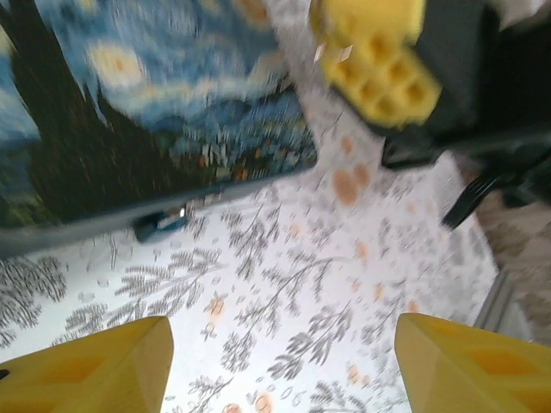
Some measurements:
Point <209, 217> closer than 130 mm to the lens?
No.
Check if point <473, 291> is closer to camera than point <481, 46>.
No.
Which is more close to camera, point <417, 299> or point <385, 14>? Answer in a sentence.
Looking at point <417, 299> and point <385, 14>, what sits nearer the lens is point <385, 14>.
Less than 200 mm from the camera: is that where point <123, 195> is?
Yes.
